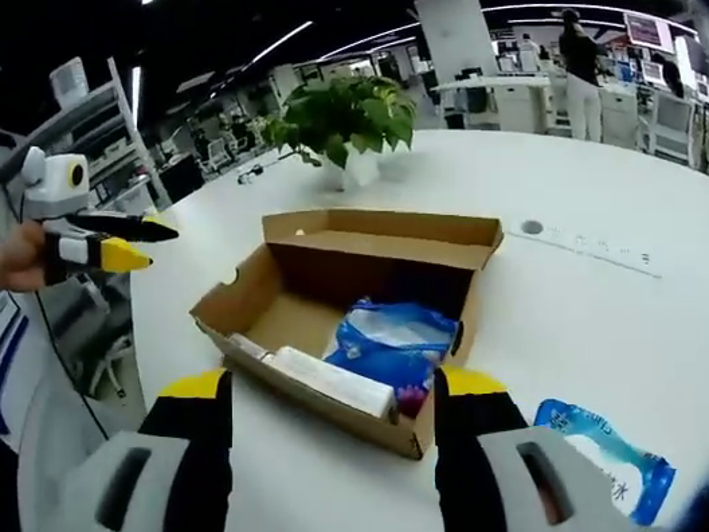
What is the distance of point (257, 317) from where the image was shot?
389 millimetres

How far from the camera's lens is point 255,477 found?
208 millimetres

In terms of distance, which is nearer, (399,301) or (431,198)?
(399,301)

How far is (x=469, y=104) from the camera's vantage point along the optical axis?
370.2 cm

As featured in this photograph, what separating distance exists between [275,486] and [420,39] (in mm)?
6435

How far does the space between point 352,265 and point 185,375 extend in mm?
290

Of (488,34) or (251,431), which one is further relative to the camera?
(488,34)

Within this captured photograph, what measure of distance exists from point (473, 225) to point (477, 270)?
162 mm

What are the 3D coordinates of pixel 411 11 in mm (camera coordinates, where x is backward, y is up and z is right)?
(-3840, 5002, 1284)

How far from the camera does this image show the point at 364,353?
244 mm

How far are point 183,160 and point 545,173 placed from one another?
9.556 feet

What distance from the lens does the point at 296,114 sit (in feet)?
1.757

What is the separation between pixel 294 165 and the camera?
1.099 m

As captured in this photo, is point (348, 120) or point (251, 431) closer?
point (251, 431)

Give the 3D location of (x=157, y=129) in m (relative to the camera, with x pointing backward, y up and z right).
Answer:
(-4.675, 3.030, -4.378)

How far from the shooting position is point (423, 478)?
0.182 m

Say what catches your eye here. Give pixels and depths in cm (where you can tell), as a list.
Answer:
- long white carton [331, 382]: 21.6 cm
- table [599, 296]
- potted green plant [345, 118]: 55.2 cm
- cardboard shoe box [304, 312]: 38.4 cm
- soft blue-and-white pack [390, 335]: 25.0 cm

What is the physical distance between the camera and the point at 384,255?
29.1cm
